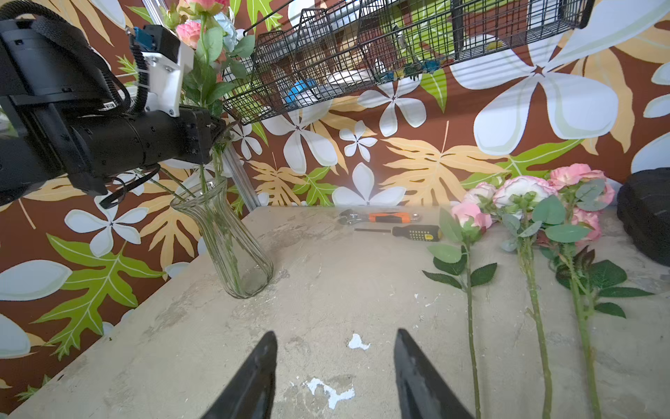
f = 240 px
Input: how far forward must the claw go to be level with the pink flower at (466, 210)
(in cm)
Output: The axial distance from the jaws to the pink flower at (466, 210) is 30.0 centimetres.
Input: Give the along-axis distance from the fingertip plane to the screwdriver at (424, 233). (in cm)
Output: The along-axis distance from the fingertips to the screwdriver at (424, 233) works out to 31.2 centimetres.
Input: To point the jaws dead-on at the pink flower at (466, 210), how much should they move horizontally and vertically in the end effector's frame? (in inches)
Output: Aligning the claw with the pink flower at (466, 210) in the gripper's frame takes 8.9 inches right and 3.7 inches down.
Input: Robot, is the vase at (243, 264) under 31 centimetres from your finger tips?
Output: nope
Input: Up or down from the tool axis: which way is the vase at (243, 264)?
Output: In the gripper's own frame, the vertical direction toward the vase at (243, 264) is down.
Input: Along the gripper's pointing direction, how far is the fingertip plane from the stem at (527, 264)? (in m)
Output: The axial distance from the jaws to the stem at (527, 264) is 0.188 metres.
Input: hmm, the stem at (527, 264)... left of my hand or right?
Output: For alignment with the stem at (527, 264), the direction of travel is right.
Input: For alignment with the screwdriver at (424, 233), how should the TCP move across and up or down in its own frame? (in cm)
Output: To line the gripper up with the screwdriver at (424, 233) in its own frame, it should move 16.6 centimetres right and 14.6 centimetres down.
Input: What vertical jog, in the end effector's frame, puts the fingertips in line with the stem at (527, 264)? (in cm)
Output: In the end effector's frame, the vertical correction needed to align with the stem at (527, 264) is 11.2 centimetres down.
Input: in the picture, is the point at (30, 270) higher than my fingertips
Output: Yep.
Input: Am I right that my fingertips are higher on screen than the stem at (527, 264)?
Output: Nope.
